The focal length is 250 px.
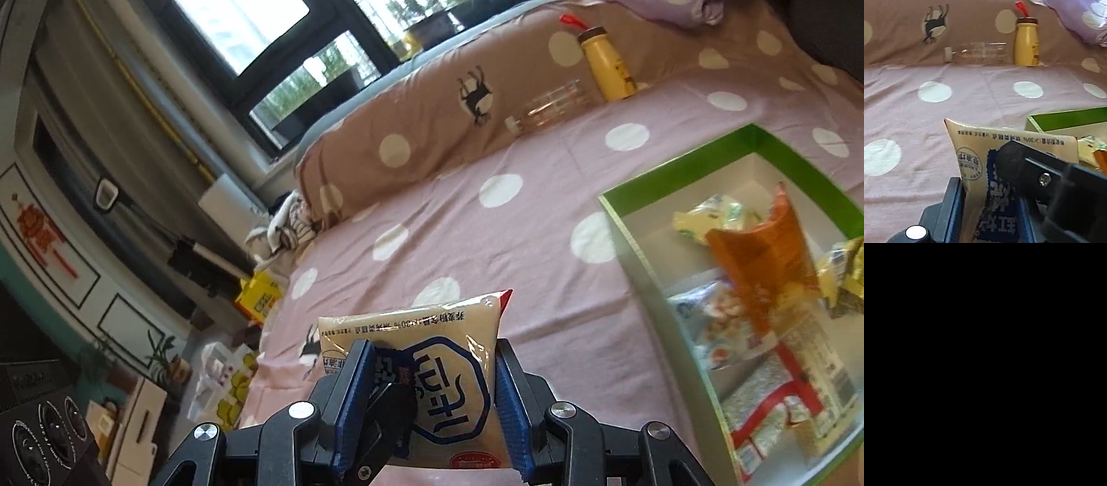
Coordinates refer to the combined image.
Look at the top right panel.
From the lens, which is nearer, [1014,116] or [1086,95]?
[1014,116]

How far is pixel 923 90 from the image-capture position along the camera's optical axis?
49.0 cm

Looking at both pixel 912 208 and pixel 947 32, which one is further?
pixel 947 32

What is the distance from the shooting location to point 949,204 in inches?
3.54

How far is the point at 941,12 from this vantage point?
0.614 metres

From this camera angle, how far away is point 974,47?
25.43 inches

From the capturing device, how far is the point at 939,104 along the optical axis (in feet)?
1.528

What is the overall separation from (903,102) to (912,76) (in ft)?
0.338

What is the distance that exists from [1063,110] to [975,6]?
0.376 m

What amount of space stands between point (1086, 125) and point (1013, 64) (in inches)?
12.94

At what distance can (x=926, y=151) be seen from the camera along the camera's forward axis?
0.363m

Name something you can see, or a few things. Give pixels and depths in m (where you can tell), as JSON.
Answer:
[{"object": "cream snack packet", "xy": [976, 150], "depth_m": 0.113}, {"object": "clear bottle", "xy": [980, 52]}, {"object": "yellow bottle", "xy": [1027, 46], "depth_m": 0.661}, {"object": "green-rimmed white box", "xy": [1074, 115], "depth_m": 0.381}]

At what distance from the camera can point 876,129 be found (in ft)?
1.256

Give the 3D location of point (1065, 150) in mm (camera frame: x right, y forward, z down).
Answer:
(45, 134, 16)

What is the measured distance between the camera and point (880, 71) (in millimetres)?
534

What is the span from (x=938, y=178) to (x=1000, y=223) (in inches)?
9.10

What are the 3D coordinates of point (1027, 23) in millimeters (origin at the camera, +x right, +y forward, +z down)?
(115, 653, -272)

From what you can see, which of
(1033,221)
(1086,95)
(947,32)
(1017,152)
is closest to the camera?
(1033,221)
